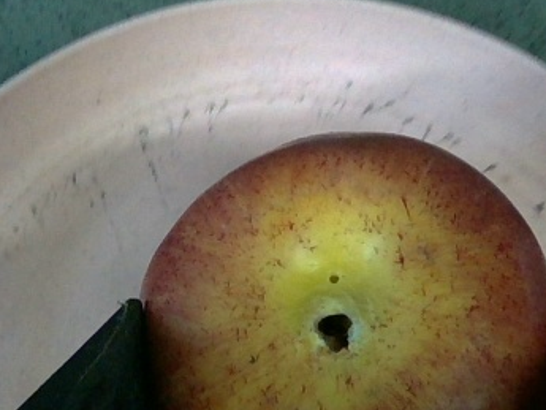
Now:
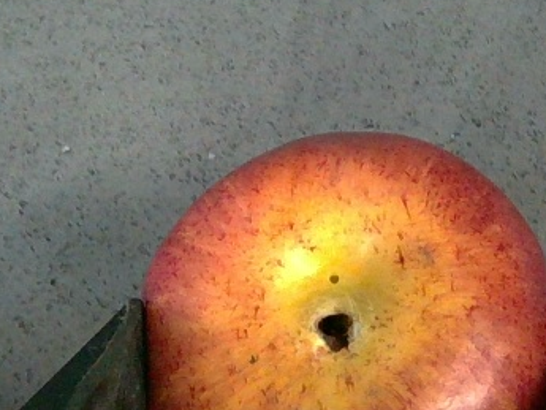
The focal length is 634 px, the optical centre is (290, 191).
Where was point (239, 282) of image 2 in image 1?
moved
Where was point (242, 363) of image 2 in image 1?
moved
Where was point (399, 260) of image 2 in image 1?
moved
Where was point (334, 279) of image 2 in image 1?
moved
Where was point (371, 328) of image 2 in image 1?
moved
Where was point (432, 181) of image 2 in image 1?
moved
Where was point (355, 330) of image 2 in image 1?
moved
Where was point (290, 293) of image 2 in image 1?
moved
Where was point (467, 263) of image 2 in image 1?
moved
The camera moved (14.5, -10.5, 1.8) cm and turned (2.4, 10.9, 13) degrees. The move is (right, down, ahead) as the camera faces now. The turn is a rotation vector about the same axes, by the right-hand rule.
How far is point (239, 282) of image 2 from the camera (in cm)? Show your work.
In image 1: it moved, so can't triangulate
Estimated depth ≈ 9.3 cm
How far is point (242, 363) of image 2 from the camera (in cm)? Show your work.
In image 1: it moved, so can't triangulate
Estimated depth ≈ 8.8 cm
